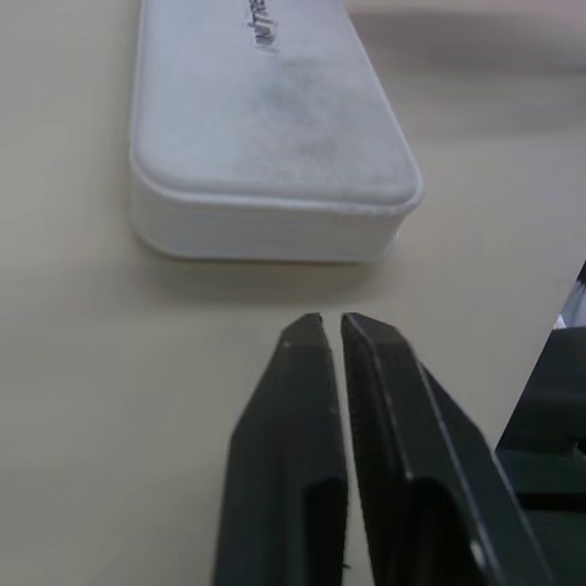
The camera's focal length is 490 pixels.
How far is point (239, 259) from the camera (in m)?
0.140
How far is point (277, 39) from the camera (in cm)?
15.8
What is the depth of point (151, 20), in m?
0.153
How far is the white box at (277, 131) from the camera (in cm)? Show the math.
Physical size ≈ 7.7 cm
Endpoints: (130, 131), (401, 131)
Size in pixels = 401 − 130 = 271 px
Distance = focal length × physical size ÷ size in pixels = 490 × 7.7 ÷ 271 = 13.9 cm
